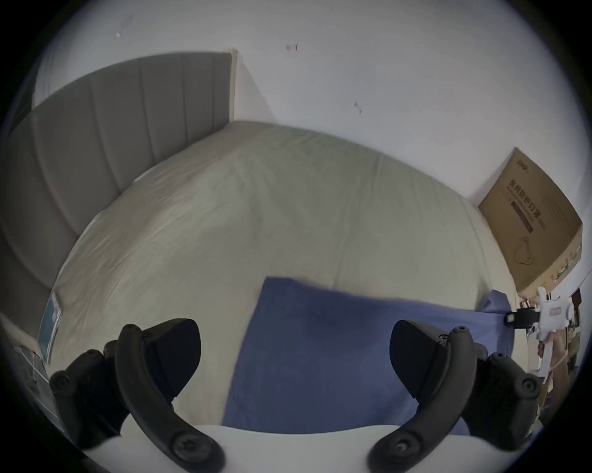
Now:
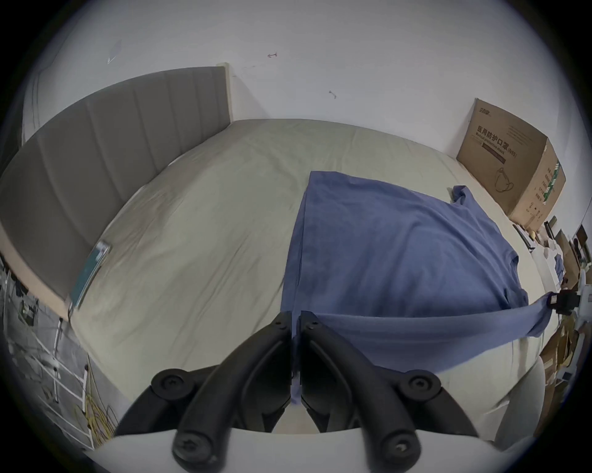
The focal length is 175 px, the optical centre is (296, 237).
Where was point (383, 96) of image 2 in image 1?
[418, 122]
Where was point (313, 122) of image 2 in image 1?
[327, 139]
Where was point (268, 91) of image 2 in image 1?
[279, 90]
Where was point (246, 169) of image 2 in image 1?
[213, 226]
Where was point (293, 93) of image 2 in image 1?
[309, 97]
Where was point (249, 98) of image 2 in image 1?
[256, 95]
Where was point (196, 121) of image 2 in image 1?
[179, 121]
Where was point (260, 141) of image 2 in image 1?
[250, 164]
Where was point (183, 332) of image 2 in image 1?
out of view
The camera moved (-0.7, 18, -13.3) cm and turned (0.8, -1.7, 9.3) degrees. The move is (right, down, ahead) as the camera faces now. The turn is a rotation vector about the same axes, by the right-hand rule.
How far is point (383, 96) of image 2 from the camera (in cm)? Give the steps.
Same point in image 1: (418, 122)
Lens distortion: too large to triangulate
Depth ≈ 66.6 cm
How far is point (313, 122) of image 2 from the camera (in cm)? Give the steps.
Same point in image 1: (327, 139)
Lens distortion: too large to triangulate
Depth ≈ 77.7 cm
